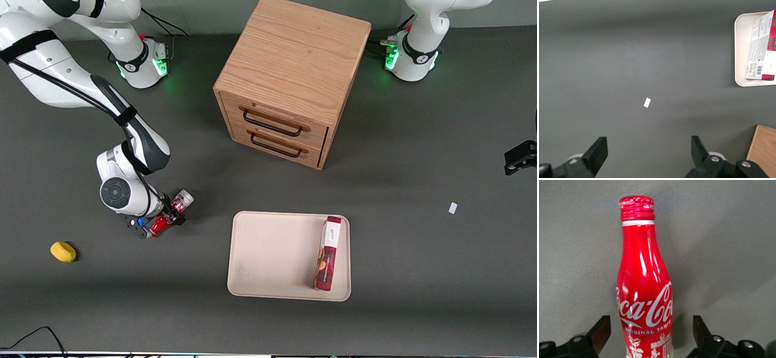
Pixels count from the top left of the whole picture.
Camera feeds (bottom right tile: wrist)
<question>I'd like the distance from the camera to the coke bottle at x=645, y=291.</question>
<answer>about 10.6 cm</answer>
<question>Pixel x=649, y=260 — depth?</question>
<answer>about 10.9 cm</answer>
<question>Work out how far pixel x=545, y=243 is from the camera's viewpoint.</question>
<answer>about 13.9 cm</answer>
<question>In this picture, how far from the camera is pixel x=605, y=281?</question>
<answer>about 15.4 cm</answer>
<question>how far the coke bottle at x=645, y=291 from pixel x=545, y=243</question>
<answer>about 11.5 cm</answer>
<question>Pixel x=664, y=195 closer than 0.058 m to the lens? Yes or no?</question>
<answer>no</answer>
